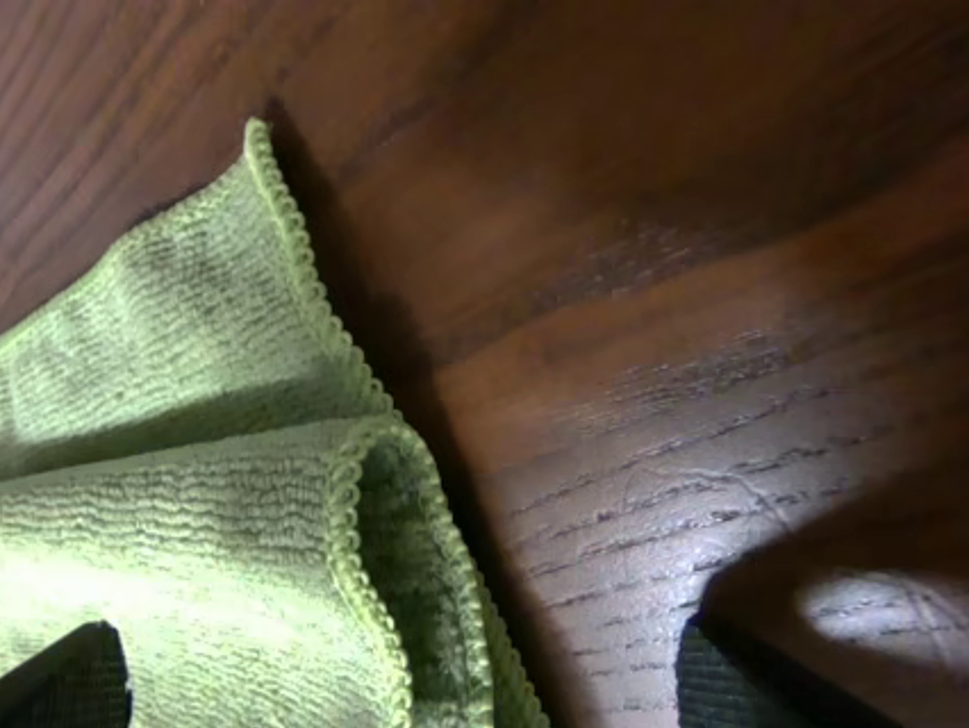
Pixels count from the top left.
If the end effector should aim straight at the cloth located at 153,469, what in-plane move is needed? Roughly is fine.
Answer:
Left by 4 centimeters / up by 1 centimeter
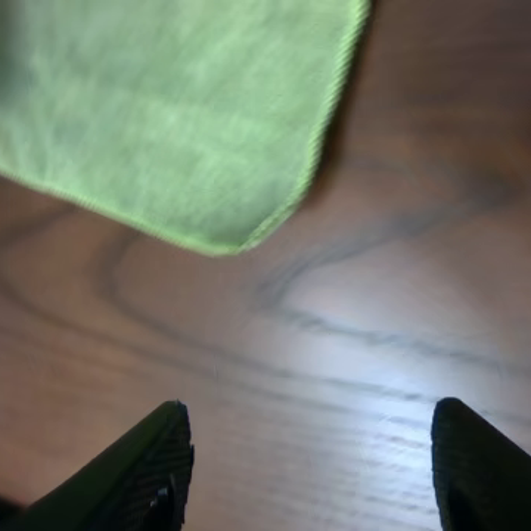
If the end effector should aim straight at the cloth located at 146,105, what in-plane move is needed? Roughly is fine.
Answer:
Left by 7 centimeters / up by 5 centimeters
